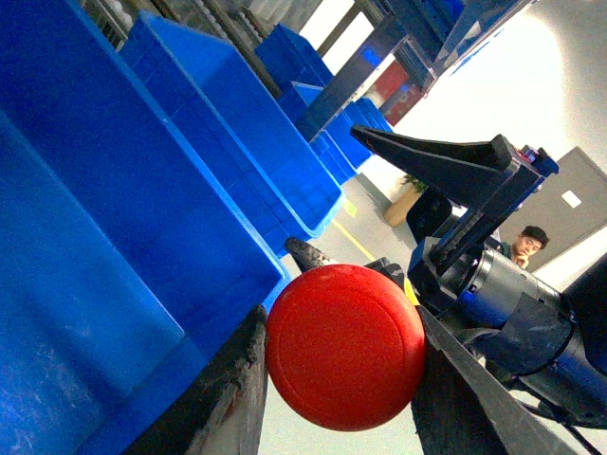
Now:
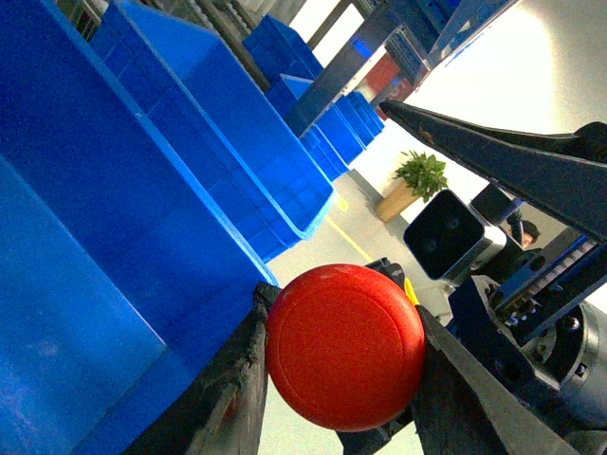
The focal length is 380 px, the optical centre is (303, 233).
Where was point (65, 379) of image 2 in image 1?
[97, 358]
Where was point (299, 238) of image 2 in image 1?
[309, 236]
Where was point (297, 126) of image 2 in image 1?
[307, 131]
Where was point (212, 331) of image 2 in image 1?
[229, 319]
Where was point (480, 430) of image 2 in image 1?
on the gripper
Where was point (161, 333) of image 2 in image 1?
[181, 321]
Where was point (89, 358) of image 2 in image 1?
[117, 341]
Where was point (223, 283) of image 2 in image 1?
[239, 275]
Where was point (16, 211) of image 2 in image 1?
[53, 208]
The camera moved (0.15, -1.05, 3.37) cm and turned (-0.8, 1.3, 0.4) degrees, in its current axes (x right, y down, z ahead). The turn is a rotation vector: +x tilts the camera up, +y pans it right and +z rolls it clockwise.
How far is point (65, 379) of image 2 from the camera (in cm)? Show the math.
Same point in image 1: (97, 358)
Lens distortion: small
Corrected for the turn = (97, 358) rotated by (0.8, -1.3, -0.4) degrees = (88, 355)
Disparity in y = 355 - 379 = -24 px
Pixels from centre = 355 - 233 = 122 px
Depth = (focal length · move down - pixels from centre · move ahead) / disparity = (380 · (-1.05) - 122 · 3.37) / (-24) = (-399 - 411.14) / (-24) = -810.14 / (-24) = 33.8 cm
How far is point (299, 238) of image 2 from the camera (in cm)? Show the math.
Same point in image 1: (309, 236)
Lens distortion: small
Corrected for the turn = (309, 236) rotated by (0.8, -1.3, -0.4) degrees = (300, 231)
Disparity in y = 231 - 238 = -7 px, too small to triangulate
Depth ≈ 51.8 cm
